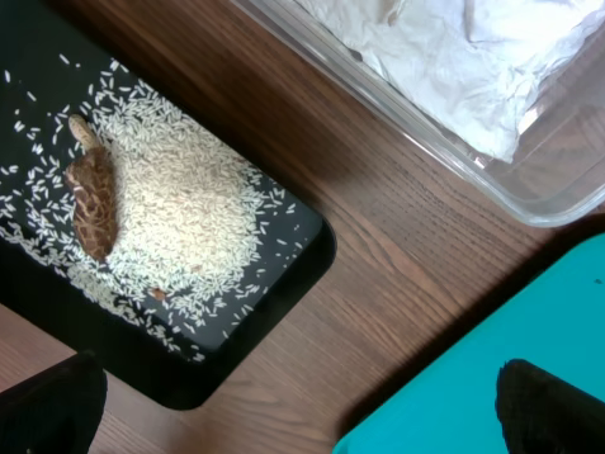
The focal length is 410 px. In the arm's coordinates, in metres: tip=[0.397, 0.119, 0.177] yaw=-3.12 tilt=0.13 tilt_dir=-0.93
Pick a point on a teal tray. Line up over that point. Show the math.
Teal tray: pixel (604, 322)
Where the gripper would land: (324, 186)
Gap right in the image: about 0.193 m
Gap up in the image: about -0.088 m
Image right, in the arm's axes = (cos(yaw), sin(yaw)) = (cos(-3.12), sin(-3.12)) = (-1.000, -0.022)
Image up, in the arm's axes = (-sin(yaw), cos(yaw)) = (0.022, -1.000)
Move = gap right * image right + gap up * image up = 0.193 * (-1.000, -0.022) + (-0.088) * (0.022, -1.000) = (-0.195, 0.084) m
New position = tip + move = (0.397, 0.119) + (-0.195, 0.084) = (0.202, 0.203) m
Length of the move = sqrt((-0.195)^2 + 0.084^2) = 0.212 m
Lined up already (within 0.02 m)? 0.212 >= 0.02, so no
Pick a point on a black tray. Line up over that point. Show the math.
Black tray: pixel (20, 38)
Where the gripper would land: (324, 186)
Gap right in the image: about -0.185 m
Gap up in the image: about 0.087 m
Image right, in the arm's axes = (cos(yaw), sin(yaw)) = (cos(-3.12), sin(-3.12)) = (-1.000, -0.022)
Image up, in the arm's axes = (-sin(yaw), cos(yaw)) = (0.022, -1.000)
Move = gap right * image right + gap up * image up = -0.185 * (-1.000, -0.022) + 0.087 * (0.022, -1.000) = (0.187, -0.083) m
New position = tip + move = (0.397, 0.119) + (0.187, -0.083) = (0.584, 0.036) m
Length of the move = sqrt(0.187^2 + (-0.083)^2) = 0.205 m
Lined up already (within 0.02 m)? 0.205 >= 0.02, so no
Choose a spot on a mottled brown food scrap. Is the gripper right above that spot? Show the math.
Mottled brown food scrap: pixel (89, 173)
Where the gripper would land: (324, 186)
Gap right in the image: about -0.143 m
Gap up in the image: about 0.010 m
Image right, in the arm's axes = (cos(yaw), sin(yaw)) = (cos(-3.12), sin(-3.12)) = (-1.000, -0.022)
Image up, in the arm's axes = (-sin(yaw), cos(yaw)) = (0.022, -1.000)
Move = gap right * image right + gap up * image up = -0.143 * (-1.000, -0.022) + 0.010 * (0.022, -1.000) = (0.143, -0.007) m
New position = tip + move = (0.397, 0.119) + (0.143, -0.007) = (0.540, 0.112) m
Length of the move = sqrt(0.143^2 + (-0.007)^2) = 0.143 m
Lined up (within 0.02 m)? 0.143 >= 0.02, so no
